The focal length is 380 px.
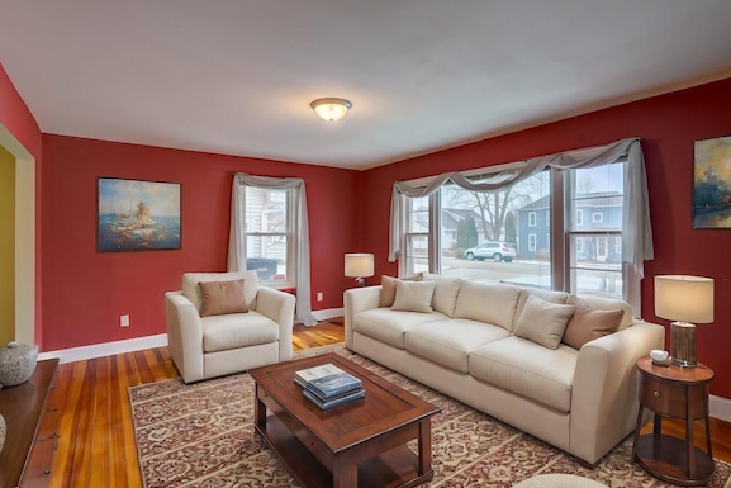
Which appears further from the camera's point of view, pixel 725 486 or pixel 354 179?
pixel 354 179

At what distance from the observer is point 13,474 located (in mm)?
1351

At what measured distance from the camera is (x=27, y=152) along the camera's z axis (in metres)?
3.19

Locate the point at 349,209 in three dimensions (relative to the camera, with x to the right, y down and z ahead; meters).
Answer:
(-0.27, -0.56, 6.14)

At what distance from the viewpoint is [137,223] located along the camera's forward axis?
14.3 feet

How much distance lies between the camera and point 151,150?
4419 millimetres

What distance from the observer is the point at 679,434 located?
8.54ft

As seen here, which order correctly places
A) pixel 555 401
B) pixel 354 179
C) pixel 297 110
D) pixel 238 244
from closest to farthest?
pixel 555 401
pixel 297 110
pixel 238 244
pixel 354 179

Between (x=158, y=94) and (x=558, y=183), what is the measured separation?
3.56 meters

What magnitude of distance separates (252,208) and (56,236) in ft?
7.20

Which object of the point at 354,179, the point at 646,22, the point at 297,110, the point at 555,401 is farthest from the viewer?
the point at 354,179

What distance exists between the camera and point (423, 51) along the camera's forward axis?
7.35 ft

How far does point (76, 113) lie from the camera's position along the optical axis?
128 inches

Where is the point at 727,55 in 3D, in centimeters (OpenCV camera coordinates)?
(222, -116, 234)

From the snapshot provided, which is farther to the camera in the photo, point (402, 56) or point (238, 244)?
point (238, 244)

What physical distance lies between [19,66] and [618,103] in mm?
4368

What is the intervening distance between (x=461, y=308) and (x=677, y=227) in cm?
180

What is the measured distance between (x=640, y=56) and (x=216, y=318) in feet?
12.9

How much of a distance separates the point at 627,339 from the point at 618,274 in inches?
44.2

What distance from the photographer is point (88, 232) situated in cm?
409

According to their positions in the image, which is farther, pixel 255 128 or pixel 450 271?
pixel 450 271

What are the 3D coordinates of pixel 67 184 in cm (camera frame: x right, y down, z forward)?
(-316, -63, 395)

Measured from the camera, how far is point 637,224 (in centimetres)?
300
